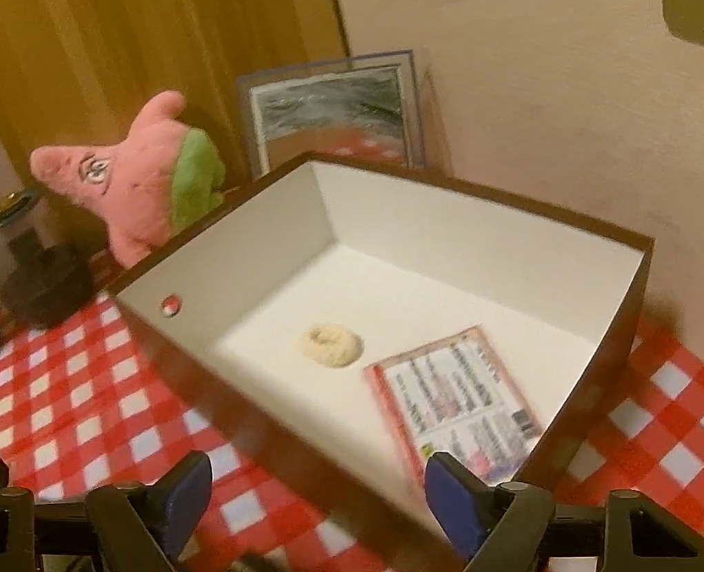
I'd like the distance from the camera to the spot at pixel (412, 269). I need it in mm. ~506 millimetres
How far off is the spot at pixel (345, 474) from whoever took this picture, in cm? ~22.0 centimetres
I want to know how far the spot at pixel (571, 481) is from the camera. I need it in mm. ~307 millimetres
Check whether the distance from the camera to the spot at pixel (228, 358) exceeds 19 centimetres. yes
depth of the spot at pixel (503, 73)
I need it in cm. ~46.3 centimetres
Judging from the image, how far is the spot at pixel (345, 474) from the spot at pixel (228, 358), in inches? ~10.7 inches
